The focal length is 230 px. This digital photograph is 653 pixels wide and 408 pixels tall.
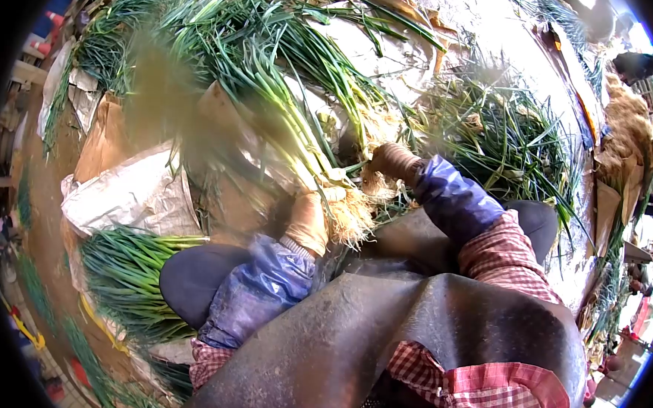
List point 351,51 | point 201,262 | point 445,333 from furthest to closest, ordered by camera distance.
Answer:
point 351,51 → point 201,262 → point 445,333

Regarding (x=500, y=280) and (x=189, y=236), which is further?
(x=189, y=236)

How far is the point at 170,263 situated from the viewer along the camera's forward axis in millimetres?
333

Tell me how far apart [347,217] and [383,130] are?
1.047 ft

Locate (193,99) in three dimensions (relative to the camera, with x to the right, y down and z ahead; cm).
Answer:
(-46.1, -35.4, 63.0)

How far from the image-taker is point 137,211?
616mm

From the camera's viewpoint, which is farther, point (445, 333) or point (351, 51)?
point (351, 51)

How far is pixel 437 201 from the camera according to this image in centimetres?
37.6

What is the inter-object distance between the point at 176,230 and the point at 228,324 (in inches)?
22.85

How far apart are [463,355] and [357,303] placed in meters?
0.130

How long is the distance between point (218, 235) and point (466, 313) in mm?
719

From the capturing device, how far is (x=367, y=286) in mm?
260

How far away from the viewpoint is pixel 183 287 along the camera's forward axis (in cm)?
30.3

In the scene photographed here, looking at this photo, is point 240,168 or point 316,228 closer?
point 316,228

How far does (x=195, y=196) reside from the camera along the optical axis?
664mm

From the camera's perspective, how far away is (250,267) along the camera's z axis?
0.325 metres

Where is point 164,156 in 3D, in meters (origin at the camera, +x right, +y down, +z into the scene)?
(-0.539, -0.152, 0.607)

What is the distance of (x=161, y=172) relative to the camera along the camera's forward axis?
0.609 metres

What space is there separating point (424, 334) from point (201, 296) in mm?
321

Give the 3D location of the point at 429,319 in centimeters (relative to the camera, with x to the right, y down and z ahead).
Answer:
(8.9, 10.2, 16.8)

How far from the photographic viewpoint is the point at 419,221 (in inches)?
21.43

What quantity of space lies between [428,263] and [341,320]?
25.0 cm

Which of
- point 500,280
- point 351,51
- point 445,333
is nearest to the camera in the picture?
point 445,333
